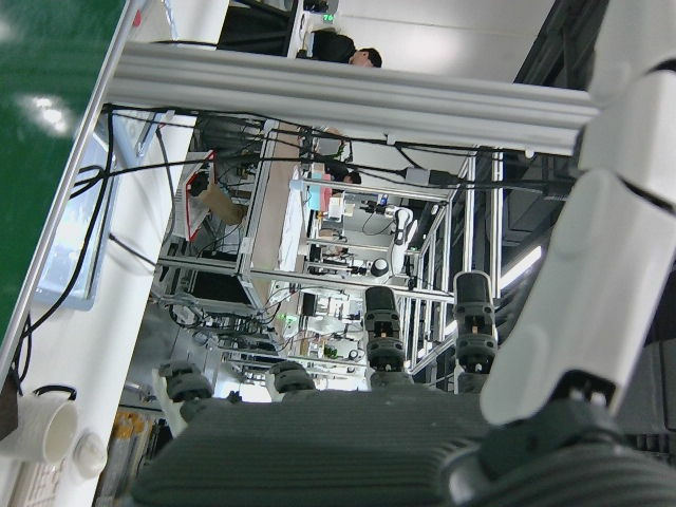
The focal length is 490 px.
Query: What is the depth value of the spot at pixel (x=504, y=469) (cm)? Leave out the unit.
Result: 11.2
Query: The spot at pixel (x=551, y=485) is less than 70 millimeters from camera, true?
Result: No
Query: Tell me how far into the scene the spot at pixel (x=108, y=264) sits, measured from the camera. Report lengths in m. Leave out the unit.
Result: 0.943
